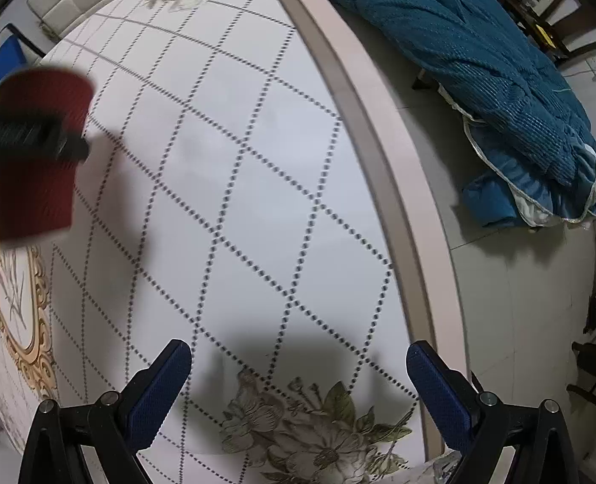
Tell me how far into the scene the printed flower motif @ (313, 442) sits, measured from the camera. If it isn't there, say "null".

Approximately 16.9 centimeters.

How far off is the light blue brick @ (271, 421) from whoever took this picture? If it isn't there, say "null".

null

